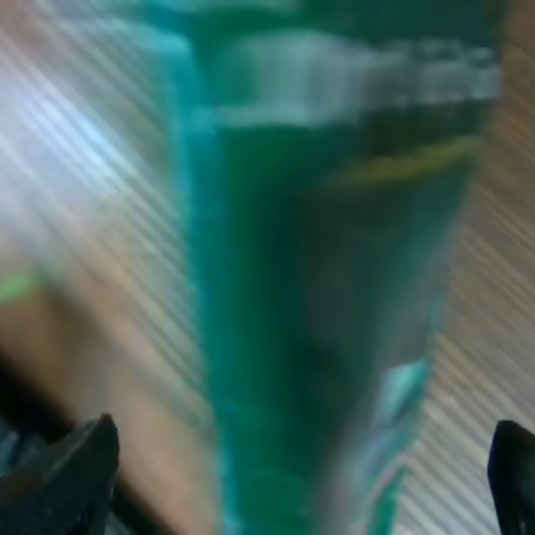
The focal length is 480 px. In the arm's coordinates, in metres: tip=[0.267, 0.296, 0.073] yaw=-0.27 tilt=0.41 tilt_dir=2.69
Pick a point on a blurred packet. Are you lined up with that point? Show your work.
Blurred packet: pixel (323, 268)
Where the gripper would land: (401, 286)
Gap right in the image ≈ -0.029 m
Gap up in the image ≈ 0.002 m
Image right, in the arm's axes = (cos(yaw), sin(yaw)) = (cos(-0.27), sin(-0.27)) = (0.964, -0.267)
Image up, in the arm's axes = (-sin(yaw), cos(yaw)) = (0.267, 0.964)
Move = gap right · image right + gap up · image up = -0.029 · (0.964, -0.267) + 0.002 · (0.267, 0.964) = (-0.027, 0.010) m
Target = tip + move = (0.267, 0.296) + (-0.027, 0.010) = (0.240, 0.306) m
Length of the move = √((-0.027)² + 0.010²) = 0.029 m
Lined up (within 0.02 m)? 0.029 ≥ 0.02, so no
